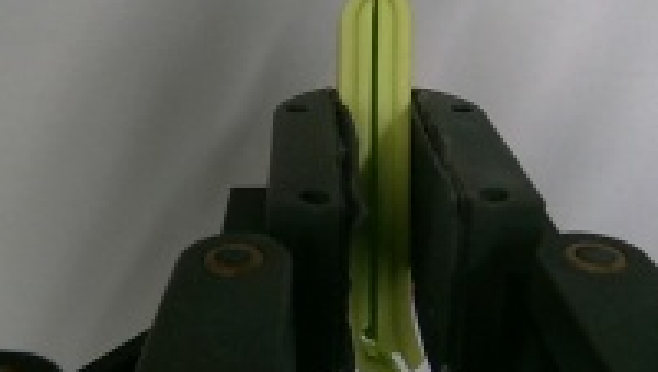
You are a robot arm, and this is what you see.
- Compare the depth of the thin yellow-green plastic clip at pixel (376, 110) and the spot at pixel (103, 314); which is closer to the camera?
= thin yellow-green plastic clip at pixel (376, 110)
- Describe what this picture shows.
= A dark two-fingered gripper with a long, thin yellow-green object between its fingers, in front of a plain pale grey background.
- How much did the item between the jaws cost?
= Can't tell from the photo.
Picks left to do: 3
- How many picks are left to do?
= 3 picks
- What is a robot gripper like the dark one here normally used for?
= Grasping and holding objects.
